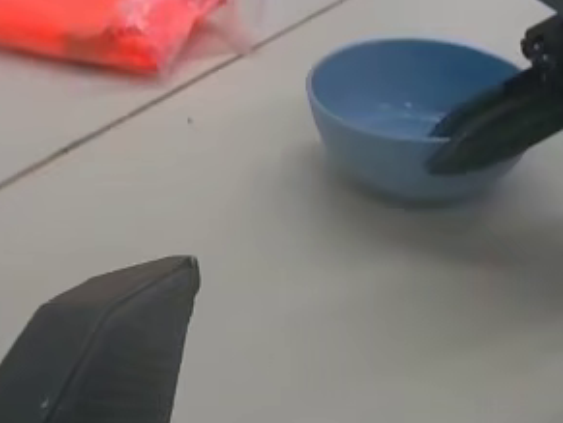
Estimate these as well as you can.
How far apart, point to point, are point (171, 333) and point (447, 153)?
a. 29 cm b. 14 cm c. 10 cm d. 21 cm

a

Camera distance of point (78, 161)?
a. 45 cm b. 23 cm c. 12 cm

a

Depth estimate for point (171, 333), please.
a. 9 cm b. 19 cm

a

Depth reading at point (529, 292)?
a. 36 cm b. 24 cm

a

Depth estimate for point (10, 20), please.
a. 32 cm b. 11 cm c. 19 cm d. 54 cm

d

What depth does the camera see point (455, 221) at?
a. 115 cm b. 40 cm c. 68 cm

b

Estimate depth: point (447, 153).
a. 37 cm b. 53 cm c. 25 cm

a

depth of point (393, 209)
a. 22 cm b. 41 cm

b

